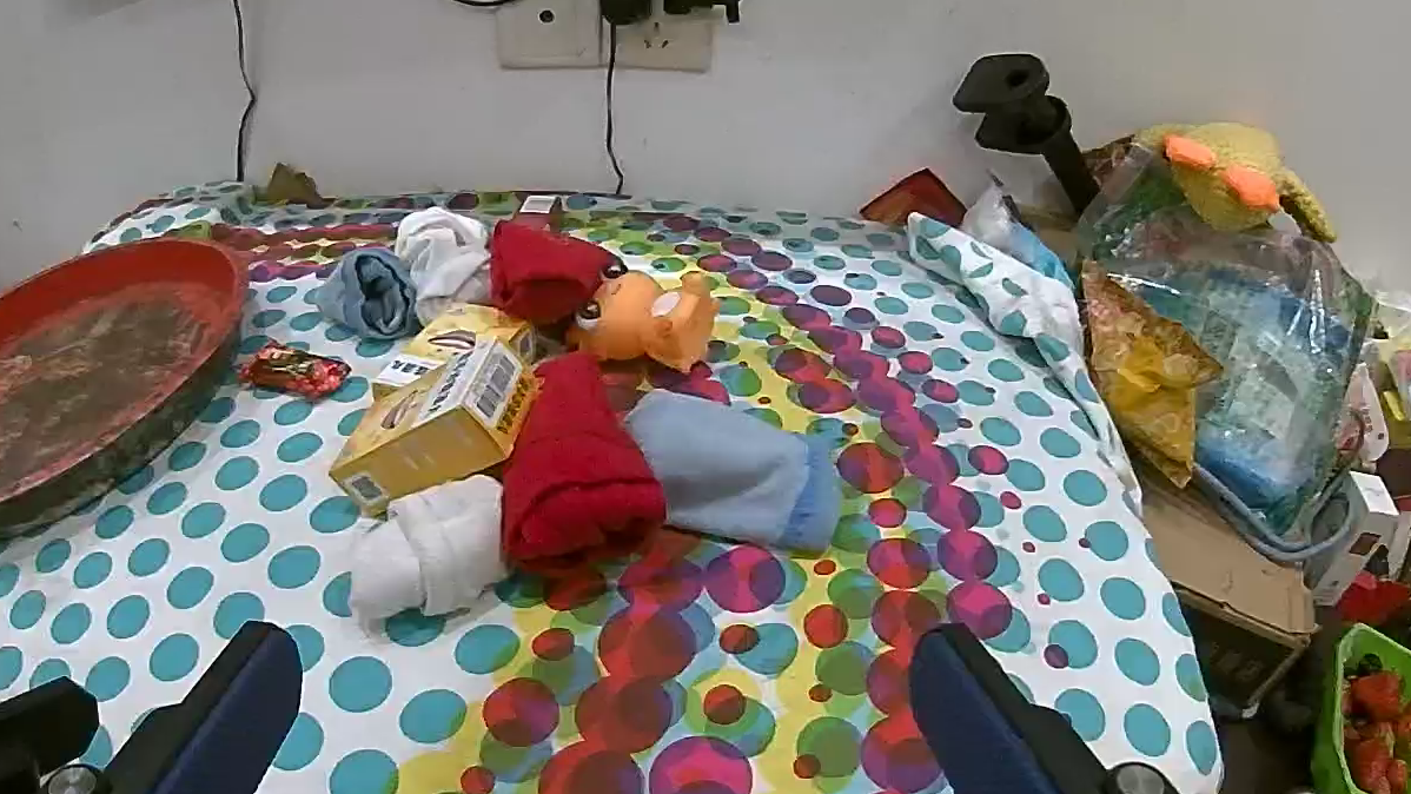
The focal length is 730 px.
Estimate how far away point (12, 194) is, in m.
0.71
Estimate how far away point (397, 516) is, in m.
0.27
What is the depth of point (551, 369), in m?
0.32
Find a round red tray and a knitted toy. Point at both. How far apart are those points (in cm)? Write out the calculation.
Round red tray: pixel (66, 382), depth: about 41.5 cm
Knitted toy: pixel (629, 318), depth: about 38.3 cm
Difference in the image plane: about 39.8 cm
Depth difference = 41.5 - 38.3 = 3.2 cm
Total distance = sqrt(difference in the image plane^2 + depth difference^2) = sqrt(39.8^2 + 3.2^2) = 39.9 cm
